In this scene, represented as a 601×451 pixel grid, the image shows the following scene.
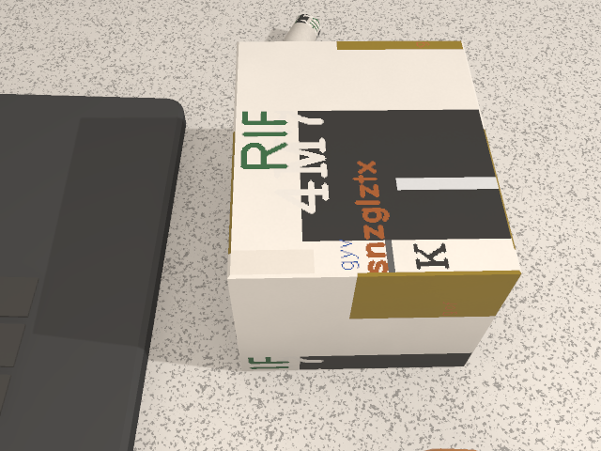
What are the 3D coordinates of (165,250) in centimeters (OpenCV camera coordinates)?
(-5.5, 1.0, 25.9)

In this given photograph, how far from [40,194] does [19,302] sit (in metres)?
0.050

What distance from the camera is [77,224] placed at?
0.253 metres

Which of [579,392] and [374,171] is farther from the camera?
[579,392]

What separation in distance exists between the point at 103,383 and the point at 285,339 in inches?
2.57

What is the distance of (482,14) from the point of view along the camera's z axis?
349mm

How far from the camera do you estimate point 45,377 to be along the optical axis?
0.218 m

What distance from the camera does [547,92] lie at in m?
0.316

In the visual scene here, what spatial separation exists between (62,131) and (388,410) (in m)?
0.183

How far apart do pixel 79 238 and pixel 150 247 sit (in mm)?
29

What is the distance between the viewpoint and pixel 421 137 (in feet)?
0.667

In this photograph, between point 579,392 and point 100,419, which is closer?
point 100,419

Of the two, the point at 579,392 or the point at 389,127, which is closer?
the point at 389,127

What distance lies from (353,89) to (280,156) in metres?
0.038

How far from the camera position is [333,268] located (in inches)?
6.92

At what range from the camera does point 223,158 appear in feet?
0.948

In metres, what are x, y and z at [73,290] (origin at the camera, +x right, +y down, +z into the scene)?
(-0.085, 0.024, 0.237)

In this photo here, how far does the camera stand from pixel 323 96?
0.213 m

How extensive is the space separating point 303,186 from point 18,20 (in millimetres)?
235

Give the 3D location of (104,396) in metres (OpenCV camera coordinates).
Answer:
(-0.066, 0.058, 0.214)

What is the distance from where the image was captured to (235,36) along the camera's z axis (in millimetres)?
336
